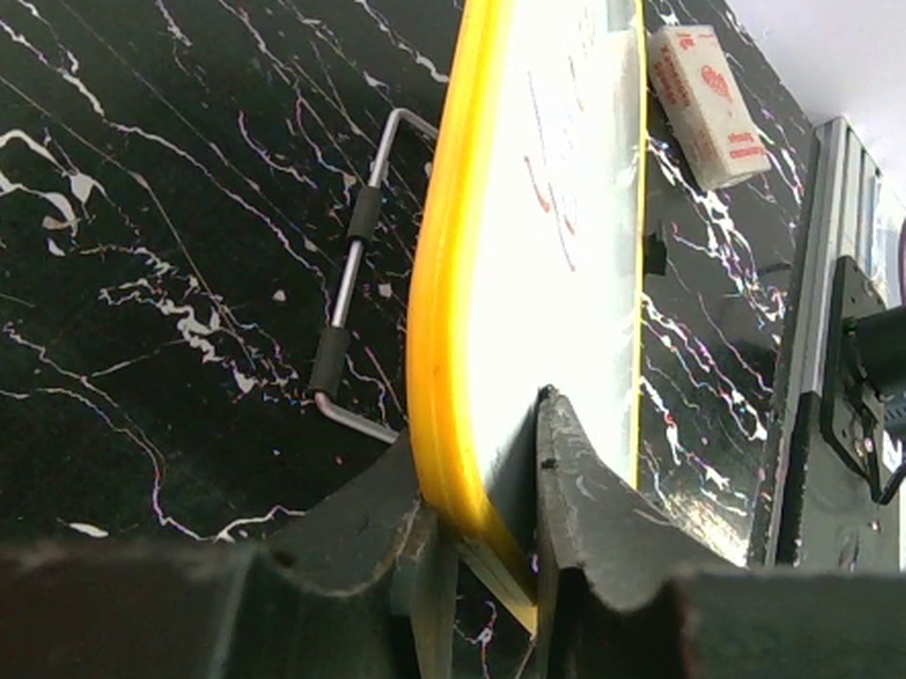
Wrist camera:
Prompt: Which side should I shove the small white box at [690, 70] from, left or right, so it slides out of the frame across the closer side edge?
Response: left

Prompt: Which side should I shove the small white box at [690, 70] from, right or left, so it slides out of the frame across the more distant side edge?
Response: right

